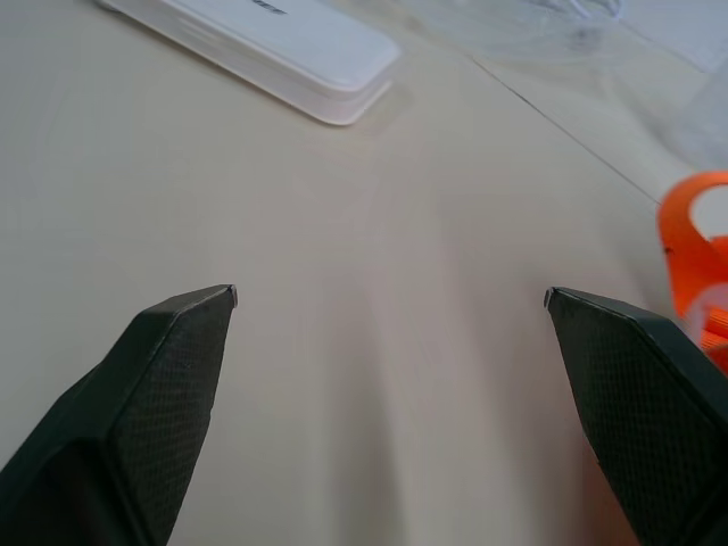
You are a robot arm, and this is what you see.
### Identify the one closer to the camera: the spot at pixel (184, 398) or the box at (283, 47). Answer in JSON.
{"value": "spot at pixel (184, 398)"}

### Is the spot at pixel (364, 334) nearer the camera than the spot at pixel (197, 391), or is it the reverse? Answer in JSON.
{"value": "spot at pixel (197, 391)"}

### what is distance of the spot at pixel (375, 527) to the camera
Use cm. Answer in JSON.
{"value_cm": 12.9}

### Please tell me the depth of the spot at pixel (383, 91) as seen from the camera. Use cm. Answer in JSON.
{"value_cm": 26.9}

